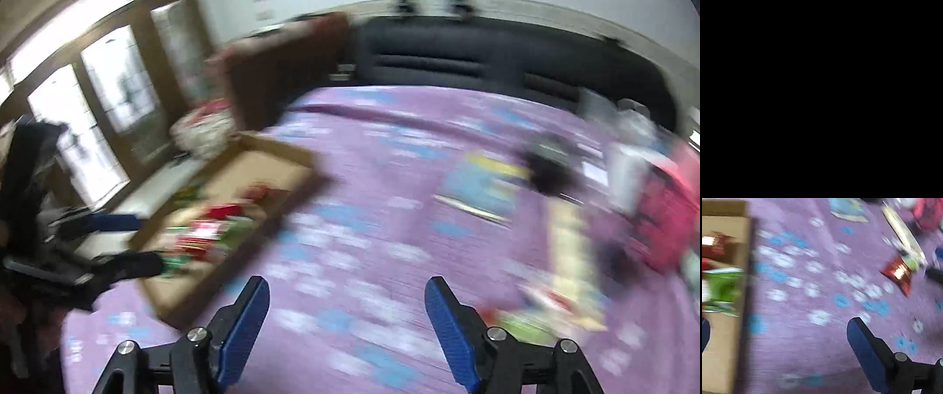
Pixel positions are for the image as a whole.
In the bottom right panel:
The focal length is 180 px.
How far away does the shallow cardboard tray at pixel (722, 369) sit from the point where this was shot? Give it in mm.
roughly 177 millimetres
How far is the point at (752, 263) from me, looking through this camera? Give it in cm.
roughly 24.5 centimetres
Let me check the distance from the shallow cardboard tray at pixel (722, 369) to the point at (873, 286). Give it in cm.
roughly 25.4 centimetres
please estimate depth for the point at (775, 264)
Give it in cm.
roughly 25.4 centimetres
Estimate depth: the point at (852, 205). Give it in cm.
roughly 36.3 centimetres
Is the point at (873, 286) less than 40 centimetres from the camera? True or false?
true
